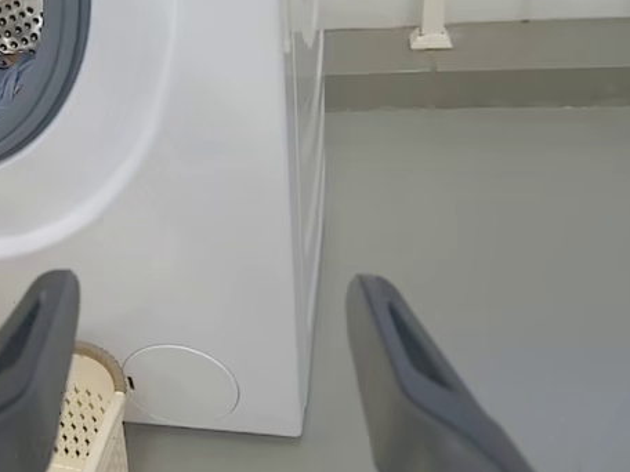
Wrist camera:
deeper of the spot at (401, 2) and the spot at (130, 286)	The spot at (401, 2)
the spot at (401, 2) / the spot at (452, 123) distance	0.21 m
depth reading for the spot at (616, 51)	1.12 m
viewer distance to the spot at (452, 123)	1.10 m
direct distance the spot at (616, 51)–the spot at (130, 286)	0.93 m
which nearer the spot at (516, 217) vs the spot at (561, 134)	The spot at (516, 217)
